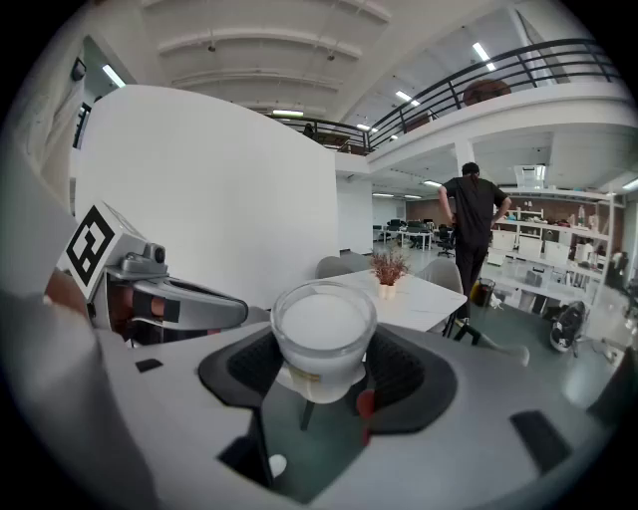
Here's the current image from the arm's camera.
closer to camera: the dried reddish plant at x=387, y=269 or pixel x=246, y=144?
The dried reddish plant at x=387, y=269.
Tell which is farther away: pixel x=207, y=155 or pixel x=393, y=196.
Pixel x=393, y=196.
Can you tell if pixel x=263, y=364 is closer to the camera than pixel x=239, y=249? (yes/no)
Yes.
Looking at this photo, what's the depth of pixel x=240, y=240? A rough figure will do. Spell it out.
One hundred forty-six centimetres.
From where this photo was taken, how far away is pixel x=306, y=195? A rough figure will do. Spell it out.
One hundred sixty-six centimetres.
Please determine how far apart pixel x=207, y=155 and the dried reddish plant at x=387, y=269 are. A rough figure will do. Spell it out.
One hundred eighty-six centimetres.
